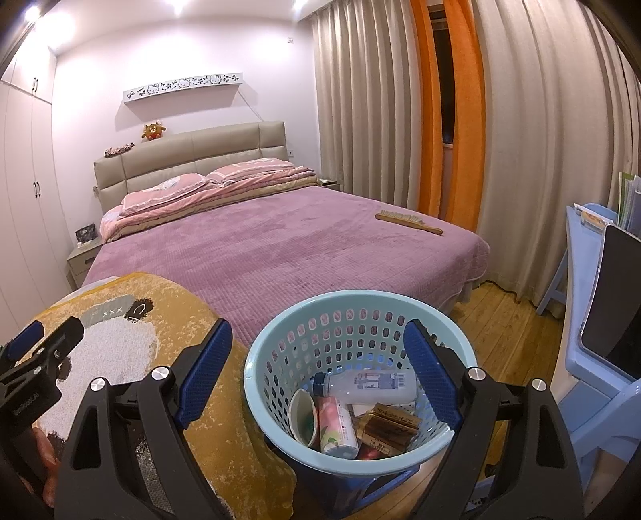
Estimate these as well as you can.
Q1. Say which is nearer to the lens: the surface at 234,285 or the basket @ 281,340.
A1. the basket @ 281,340

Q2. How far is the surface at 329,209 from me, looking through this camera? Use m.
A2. roughly 1.347 m

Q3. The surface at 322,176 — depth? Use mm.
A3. roughly 2802 mm

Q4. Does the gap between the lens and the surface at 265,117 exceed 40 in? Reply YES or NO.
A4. YES

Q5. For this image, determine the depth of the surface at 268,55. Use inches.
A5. roughly 76.2 in

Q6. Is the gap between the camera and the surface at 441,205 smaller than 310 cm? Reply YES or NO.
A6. YES

